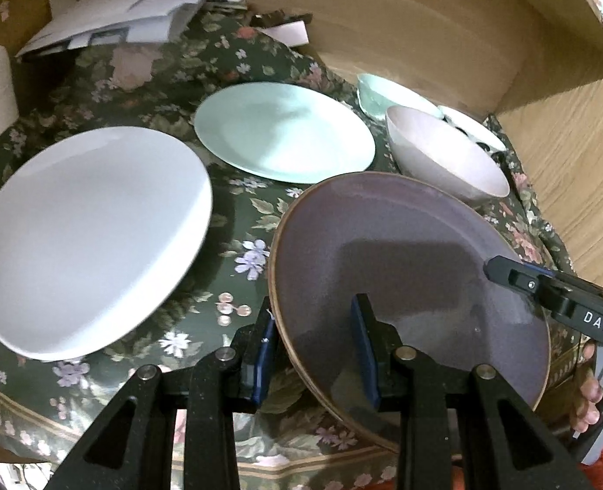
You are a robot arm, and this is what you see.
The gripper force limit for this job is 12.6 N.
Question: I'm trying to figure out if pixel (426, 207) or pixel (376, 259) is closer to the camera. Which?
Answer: Pixel (376, 259).

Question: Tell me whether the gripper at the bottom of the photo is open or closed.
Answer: It is open.

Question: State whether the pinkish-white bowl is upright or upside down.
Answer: The pinkish-white bowl is upright.

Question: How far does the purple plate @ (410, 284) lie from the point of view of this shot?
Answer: About 15.8 cm.

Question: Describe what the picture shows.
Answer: Black gripper jaws are near a purple plate with a brown rim, with white and pale green plates and several bowls on a dark green floral cloth.

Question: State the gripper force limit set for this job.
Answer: 12.6 N

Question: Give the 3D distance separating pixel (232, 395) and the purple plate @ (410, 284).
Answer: About 12.7 cm.

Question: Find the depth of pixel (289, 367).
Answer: About 12.8 cm.

